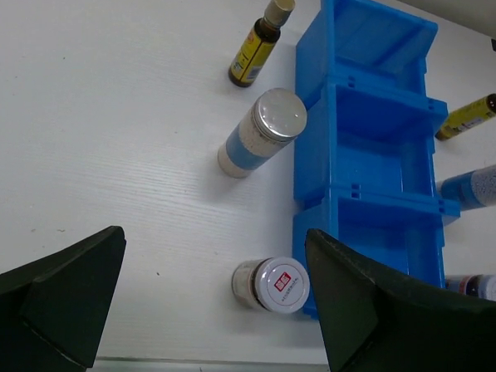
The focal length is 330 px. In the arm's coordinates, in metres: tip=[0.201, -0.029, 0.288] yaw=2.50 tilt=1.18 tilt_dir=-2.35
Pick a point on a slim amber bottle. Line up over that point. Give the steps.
Slim amber bottle: at (248, 62)
Where the gripper would land: (150, 268)
Error right in the picture: about 0.111 m
Error up in the picture: about 0.281 m
Picture right, in the arm's axes = (cos(yaw), sin(yaw)) = (cos(2.50), sin(2.50)) = (-0.801, 0.598)
Picture up, in the arm's axes = (-sin(yaw), cos(yaw)) = (-0.598, -0.801)
Move = error right * picture right + error up * picture up = 0.111 * (-0.801, 0.598) + 0.281 * (-0.598, -0.801) = (-0.257, -0.159) m
Goal = tip + move = (0.201, -0.029) + (-0.257, -0.159) = (-0.056, -0.188) m
Length of the move = sqrt((-0.257)^2 + (-0.159)^2) = 0.302 m
Lined up before moving (within 0.02 m)? 0.302 >= 0.02, so no
